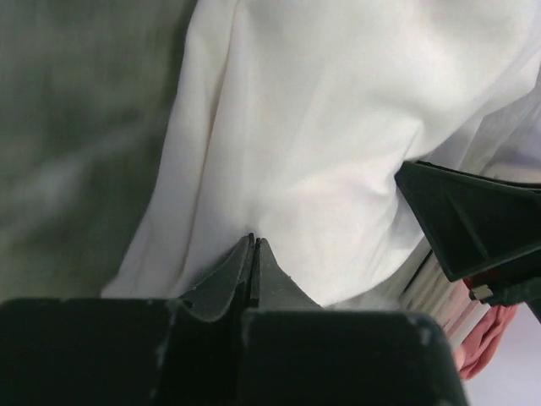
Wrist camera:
Query: what's the real distance the point at <450, 172> to the point at <224, 245>
No need to be exact. Tell me briefly.
Result: Around 15 centimeters, point to point.
Query: distance the point at <418, 138> and the point at <532, 115>
No need to be exact. Tell me briefly.
Result: About 46 centimeters.
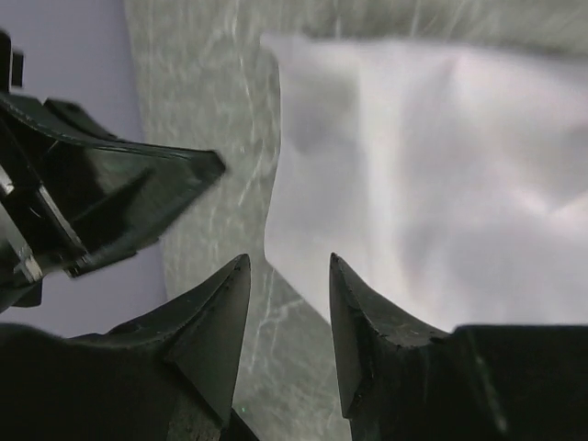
Query: what's the real distance the point at <275, 119> to the point at <267, 402>
No need to be exact. Tell me briefly.
Result: Around 37 centimeters, point to point.
Query: distance the point at <281, 323> and the point at <87, 66>
No need to be exact. Tell me briefly.
Result: About 53 centimeters.
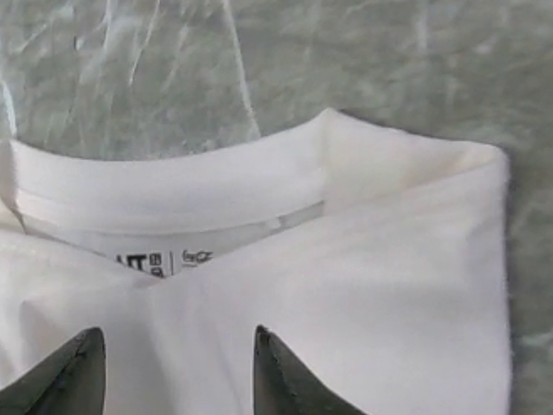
Query: what's the real distance the point at <214, 251> to the point at <335, 197>
No need to be exact. Tell me briefly.
Result: Around 5 centimeters, point to point.
Query: distance the point at <436, 227> and the point at <241, 115>
No need to be exact. Tell me briefly.
Result: About 8 centimeters.
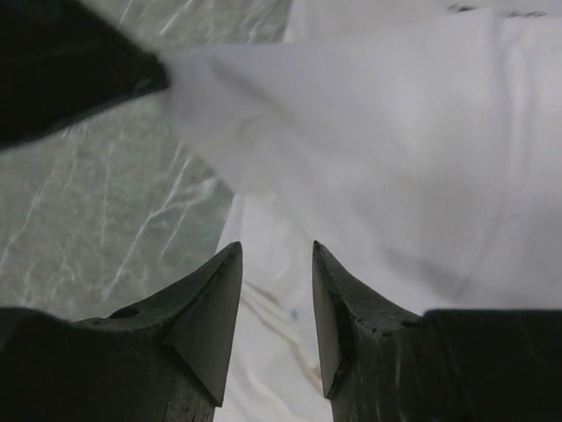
Query: what's the real distance the point at <92, 80> to the point at <209, 26>
No need to be exact. Tell me briefly.
Result: Around 16 centimeters, point to point.
Query: distance the point at <322, 75> and the point at <470, 191>
No need to be exact. Tell me briefly.
Result: About 11 centimeters.
